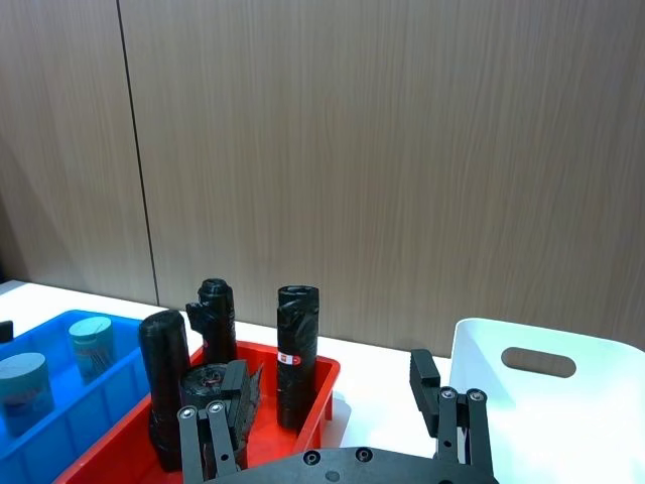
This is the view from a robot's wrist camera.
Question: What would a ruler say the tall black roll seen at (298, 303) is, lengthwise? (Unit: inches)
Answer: Roughly 6 inches.

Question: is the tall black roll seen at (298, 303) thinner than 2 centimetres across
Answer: Nope.

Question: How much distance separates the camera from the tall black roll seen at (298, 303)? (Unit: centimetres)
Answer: Its depth is about 42 centimetres.

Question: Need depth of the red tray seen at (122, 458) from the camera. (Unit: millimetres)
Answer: The camera is 364 millimetres from the red tray seen at (122, 458).

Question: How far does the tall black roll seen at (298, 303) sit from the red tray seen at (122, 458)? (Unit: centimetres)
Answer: approx 22 centimetres

